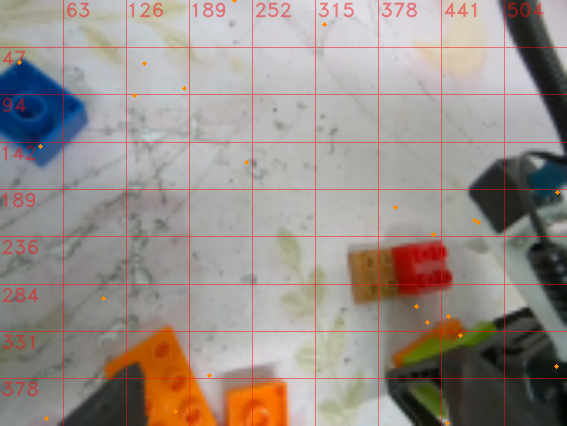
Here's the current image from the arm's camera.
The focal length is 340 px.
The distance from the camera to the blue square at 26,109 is 6.2 inches.
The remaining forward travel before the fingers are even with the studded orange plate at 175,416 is 1.4 inches.
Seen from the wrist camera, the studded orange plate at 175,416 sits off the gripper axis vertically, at 2.8 inches down.
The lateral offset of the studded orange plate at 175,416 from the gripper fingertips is 2.4 inches left.
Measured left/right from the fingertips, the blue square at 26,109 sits 5.1 inches left.
